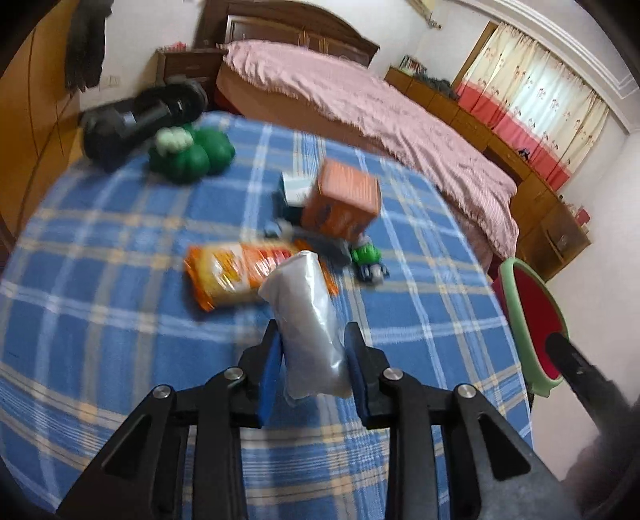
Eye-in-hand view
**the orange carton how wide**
approx. 5.2 centimeters

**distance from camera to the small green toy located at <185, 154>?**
approx. 19.1 centimeters

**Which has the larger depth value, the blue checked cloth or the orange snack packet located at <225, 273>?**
the blue checked cloth

